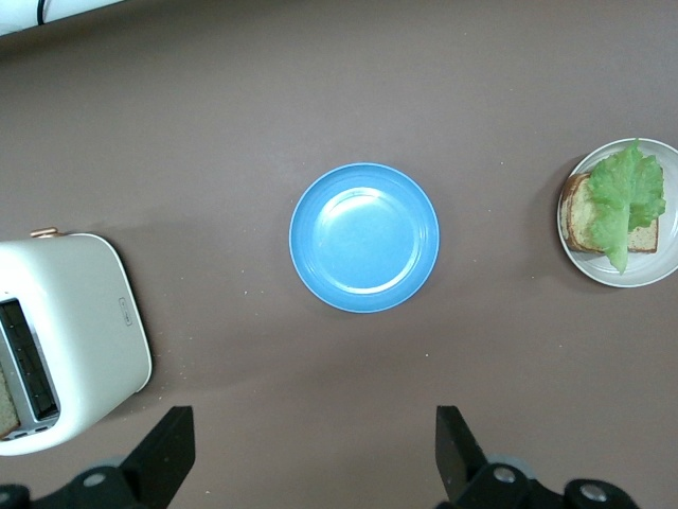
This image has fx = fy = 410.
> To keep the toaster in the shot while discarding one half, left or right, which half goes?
right
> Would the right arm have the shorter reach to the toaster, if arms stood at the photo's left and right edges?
no
